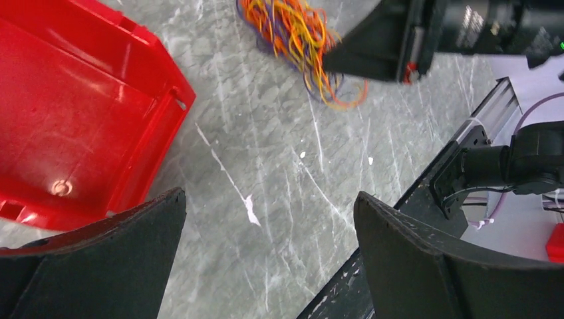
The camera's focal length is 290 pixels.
Q: How far is the surface at [254, 139] from me, looking through this camera (inches)?
A: 11.3 inches
Q: How far is the surface at [324, 55] from me, looking through this camera (inches)?
A: 11.3 inches
Q: How far is the surface at [423, 288] from me, looking through this camera (inches)?
A: 3.0 inches
